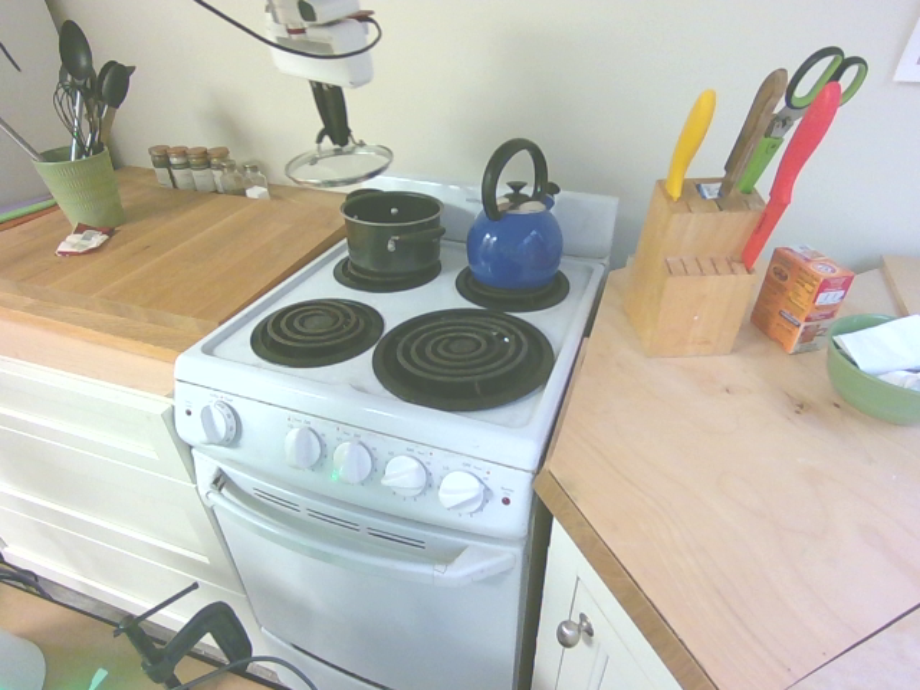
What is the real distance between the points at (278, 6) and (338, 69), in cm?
10.0
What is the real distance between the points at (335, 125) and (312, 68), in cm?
8.1
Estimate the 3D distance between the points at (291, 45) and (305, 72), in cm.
4.0
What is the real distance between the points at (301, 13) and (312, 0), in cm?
2.3
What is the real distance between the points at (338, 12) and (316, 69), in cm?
9.8
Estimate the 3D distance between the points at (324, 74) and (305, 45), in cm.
4.6
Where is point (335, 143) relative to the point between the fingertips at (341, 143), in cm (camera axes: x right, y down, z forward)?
-0.7, 0.2, -0.7
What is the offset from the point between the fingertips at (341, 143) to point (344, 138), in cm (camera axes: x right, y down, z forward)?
0.7, -0.2, -1.1
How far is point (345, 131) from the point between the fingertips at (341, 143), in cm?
2.2
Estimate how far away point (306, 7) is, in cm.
68.1
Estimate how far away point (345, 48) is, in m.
0.698
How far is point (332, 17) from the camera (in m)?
0.682
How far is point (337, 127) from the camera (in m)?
0.825
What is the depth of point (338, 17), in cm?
68.7
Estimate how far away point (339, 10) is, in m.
0.684
